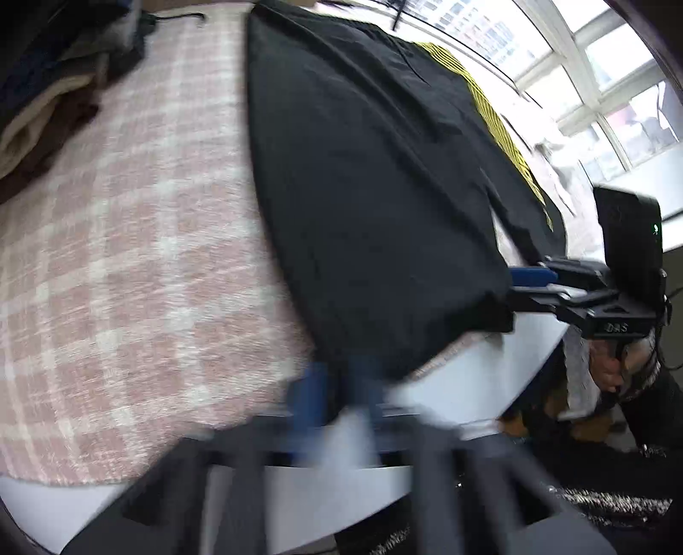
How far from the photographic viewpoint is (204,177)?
13.1 centimetres

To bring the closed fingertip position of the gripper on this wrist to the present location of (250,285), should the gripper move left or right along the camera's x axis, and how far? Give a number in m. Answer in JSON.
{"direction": "left", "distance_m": 0.046}

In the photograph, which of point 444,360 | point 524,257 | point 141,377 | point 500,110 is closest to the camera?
point 141,377

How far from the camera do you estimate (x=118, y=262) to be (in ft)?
0.340

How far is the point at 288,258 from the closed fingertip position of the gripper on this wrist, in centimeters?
5.9

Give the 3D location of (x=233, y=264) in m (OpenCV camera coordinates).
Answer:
(-0.056, -0.012, 0.130)

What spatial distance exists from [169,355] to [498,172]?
366 millimetres

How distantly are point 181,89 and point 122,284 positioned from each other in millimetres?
161

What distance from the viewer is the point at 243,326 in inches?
4.94

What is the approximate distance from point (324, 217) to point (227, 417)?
0.124 m

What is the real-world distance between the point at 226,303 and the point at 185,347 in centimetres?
3.2

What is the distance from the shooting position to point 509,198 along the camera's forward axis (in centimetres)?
25.2

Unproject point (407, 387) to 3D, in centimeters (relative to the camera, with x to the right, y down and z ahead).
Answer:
(4.3, 6.2, 15.3)

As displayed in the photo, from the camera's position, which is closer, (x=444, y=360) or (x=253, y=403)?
(x=253, y=403)

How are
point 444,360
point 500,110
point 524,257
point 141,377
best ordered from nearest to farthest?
point 141,377 < point 444,360 < point 524,257 < point 500,110

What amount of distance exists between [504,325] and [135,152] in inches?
12.13

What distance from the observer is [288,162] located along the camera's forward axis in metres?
0.152

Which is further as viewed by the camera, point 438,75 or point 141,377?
point 438,75

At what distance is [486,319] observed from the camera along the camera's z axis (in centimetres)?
18.4

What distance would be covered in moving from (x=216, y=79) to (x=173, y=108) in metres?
0.050

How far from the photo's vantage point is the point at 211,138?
13.7 cm

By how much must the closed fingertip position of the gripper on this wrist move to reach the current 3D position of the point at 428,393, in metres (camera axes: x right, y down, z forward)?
(0.060, 0.035, 0.027)

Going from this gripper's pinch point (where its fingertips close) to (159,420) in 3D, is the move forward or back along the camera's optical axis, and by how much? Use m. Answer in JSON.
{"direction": "back", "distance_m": 0.033}

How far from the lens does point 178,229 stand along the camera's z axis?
0.395 feet

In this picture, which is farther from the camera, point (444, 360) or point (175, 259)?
point (444, 360)

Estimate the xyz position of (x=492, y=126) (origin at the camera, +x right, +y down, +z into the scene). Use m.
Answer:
(0.230, -0.244, 0.287)

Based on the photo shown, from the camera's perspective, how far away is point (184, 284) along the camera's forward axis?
0.117m
